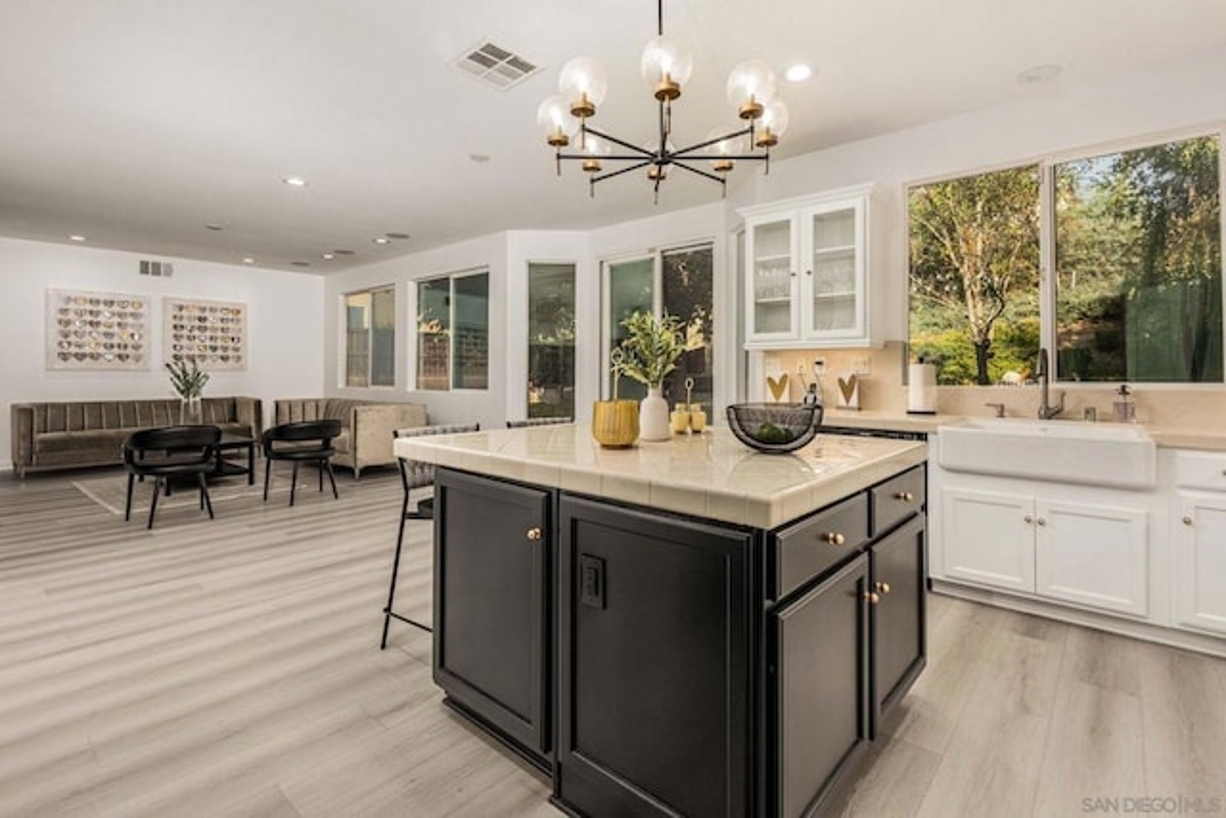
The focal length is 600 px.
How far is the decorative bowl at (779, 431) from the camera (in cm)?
184.7
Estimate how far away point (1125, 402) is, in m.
3.082
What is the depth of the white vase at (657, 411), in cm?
212.7
